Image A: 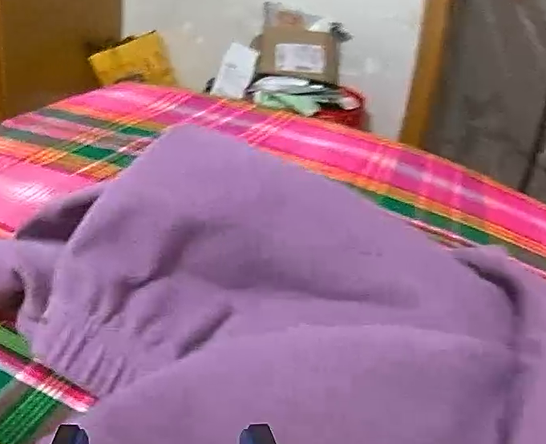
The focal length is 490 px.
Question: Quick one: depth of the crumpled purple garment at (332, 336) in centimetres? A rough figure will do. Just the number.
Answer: 18

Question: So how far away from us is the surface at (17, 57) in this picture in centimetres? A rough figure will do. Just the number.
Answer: 115

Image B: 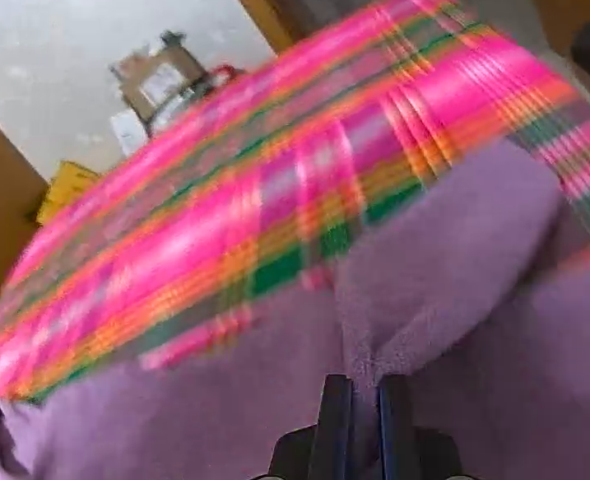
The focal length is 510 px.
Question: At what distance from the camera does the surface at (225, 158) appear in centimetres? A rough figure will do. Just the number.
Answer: 50

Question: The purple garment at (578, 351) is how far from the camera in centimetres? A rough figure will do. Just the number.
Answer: 14

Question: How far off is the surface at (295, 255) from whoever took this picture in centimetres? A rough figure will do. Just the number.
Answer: 31

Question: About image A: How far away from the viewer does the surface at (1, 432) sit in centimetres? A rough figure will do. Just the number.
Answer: 18

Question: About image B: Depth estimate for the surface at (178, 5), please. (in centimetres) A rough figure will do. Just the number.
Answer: 135

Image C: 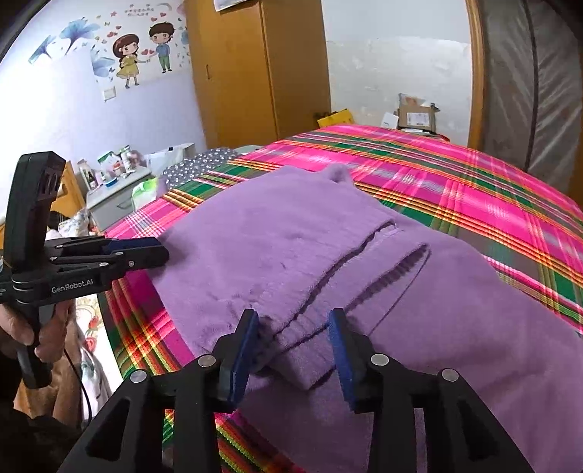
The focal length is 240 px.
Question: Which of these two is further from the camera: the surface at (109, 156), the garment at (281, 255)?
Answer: surface at (109, 156)

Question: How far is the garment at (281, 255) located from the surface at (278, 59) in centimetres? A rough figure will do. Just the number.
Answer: 130

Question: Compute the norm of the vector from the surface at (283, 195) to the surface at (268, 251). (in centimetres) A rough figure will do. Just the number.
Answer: 7

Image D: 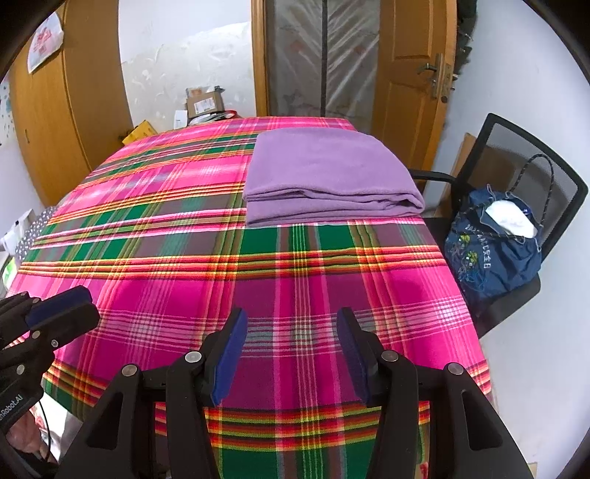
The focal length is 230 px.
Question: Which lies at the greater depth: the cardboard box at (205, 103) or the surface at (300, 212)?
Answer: cardboard box at (205, 103)

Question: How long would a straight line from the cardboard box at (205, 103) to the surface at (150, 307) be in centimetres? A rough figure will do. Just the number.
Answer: 135

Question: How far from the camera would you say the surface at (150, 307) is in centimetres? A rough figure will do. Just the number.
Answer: 18

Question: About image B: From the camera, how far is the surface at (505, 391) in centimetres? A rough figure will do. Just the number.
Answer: 15

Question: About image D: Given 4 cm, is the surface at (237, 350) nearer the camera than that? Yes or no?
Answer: no

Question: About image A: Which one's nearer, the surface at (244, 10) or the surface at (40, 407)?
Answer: surface at (40, 407)

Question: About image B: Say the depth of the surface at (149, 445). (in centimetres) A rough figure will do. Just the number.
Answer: 22

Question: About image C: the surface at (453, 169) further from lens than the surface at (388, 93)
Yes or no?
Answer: no

